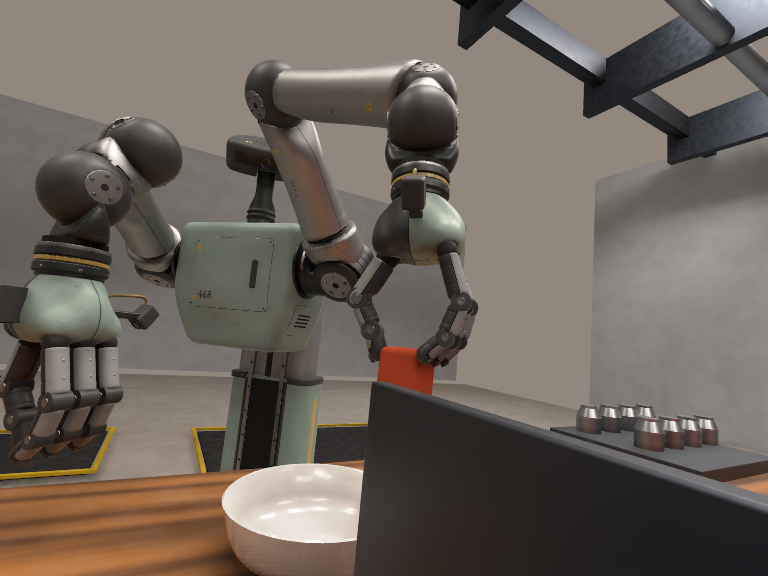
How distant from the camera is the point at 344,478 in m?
0.416

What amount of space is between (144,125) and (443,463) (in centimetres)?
44.0

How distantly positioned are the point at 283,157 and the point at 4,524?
550 millimetres

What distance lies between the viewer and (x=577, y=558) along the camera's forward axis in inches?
4.76

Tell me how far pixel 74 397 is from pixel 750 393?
7507 mm

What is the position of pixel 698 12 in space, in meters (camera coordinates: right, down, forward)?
(2.681, -2.349, 3.319)

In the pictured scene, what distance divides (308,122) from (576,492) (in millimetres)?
660

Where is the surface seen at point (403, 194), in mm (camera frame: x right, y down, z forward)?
(15, -73, 303)

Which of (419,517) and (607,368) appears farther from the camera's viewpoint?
(607,368)

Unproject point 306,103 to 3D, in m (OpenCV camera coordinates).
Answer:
(-0.108, -0.258, 0.545)

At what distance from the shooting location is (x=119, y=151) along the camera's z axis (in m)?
0.394

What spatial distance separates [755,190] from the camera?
5.676 meters

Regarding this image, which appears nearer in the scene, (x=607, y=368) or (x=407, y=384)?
(x=407, y=384)

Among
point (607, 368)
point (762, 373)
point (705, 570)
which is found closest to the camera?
point (705, 570)

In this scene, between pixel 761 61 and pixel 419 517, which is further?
pixel 761 61

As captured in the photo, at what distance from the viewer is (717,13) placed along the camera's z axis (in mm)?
3388

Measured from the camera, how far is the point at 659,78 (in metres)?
4.084

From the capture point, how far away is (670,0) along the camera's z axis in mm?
3231

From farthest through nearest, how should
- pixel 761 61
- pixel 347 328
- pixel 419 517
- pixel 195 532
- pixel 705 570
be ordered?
pixel 347 328 > pixel 761 61 > pixel 195 532 > pixel 419 517 > pixel 705 570

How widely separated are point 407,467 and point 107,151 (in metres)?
0.408

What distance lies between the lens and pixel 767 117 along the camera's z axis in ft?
15.878

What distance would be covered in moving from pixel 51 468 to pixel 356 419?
3.020 meters

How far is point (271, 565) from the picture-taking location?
27.3cm
